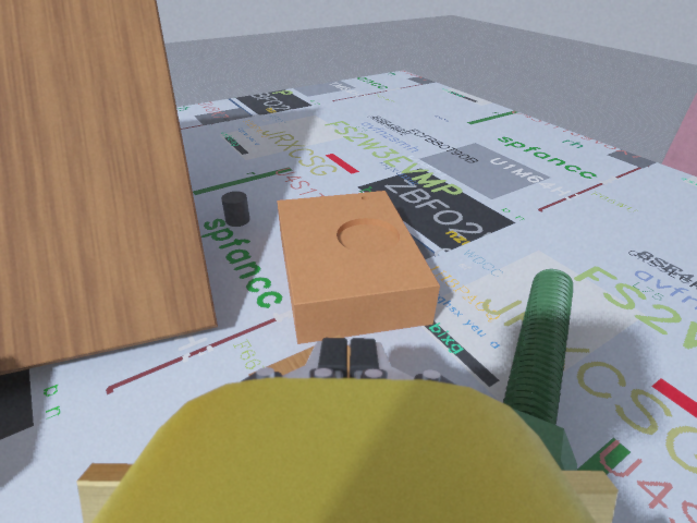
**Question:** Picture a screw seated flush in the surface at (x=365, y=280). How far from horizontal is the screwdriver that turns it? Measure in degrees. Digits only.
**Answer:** 90

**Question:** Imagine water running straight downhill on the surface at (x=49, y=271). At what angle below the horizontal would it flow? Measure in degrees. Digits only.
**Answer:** 41

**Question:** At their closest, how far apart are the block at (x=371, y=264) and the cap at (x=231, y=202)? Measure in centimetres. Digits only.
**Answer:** 2.8

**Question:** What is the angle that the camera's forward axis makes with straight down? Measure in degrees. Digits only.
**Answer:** 52

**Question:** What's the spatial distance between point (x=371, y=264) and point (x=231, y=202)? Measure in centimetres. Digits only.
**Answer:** 11.6

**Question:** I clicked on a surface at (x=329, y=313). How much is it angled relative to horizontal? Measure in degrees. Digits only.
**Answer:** 90

